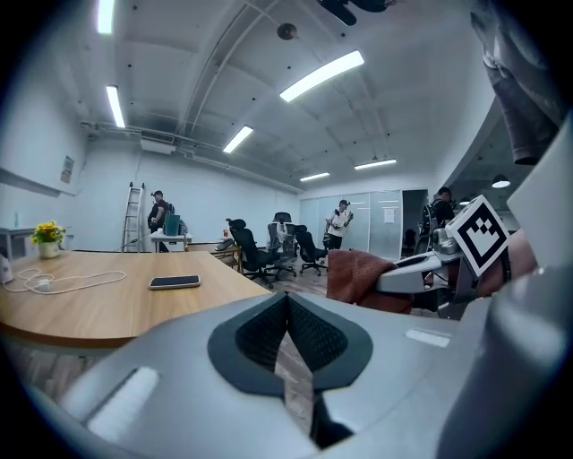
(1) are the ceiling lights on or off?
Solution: on
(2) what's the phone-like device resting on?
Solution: It's lying on the light wooden table.
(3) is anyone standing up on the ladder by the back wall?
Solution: no, nobody's on it
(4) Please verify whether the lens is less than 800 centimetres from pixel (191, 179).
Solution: Yep
